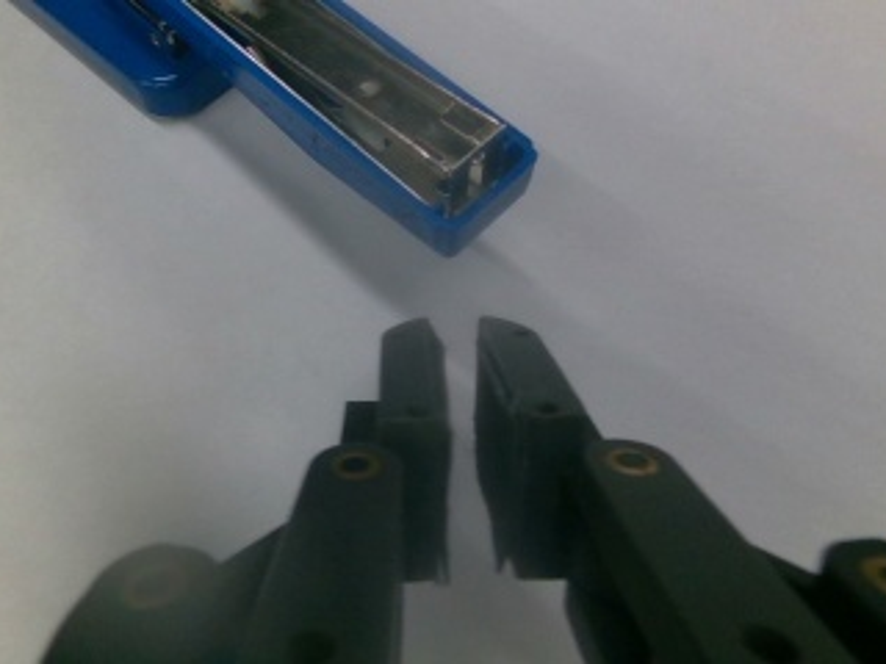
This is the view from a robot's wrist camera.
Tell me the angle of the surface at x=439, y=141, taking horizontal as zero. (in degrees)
5 degrees.

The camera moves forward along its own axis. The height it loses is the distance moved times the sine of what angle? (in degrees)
70 degrees.

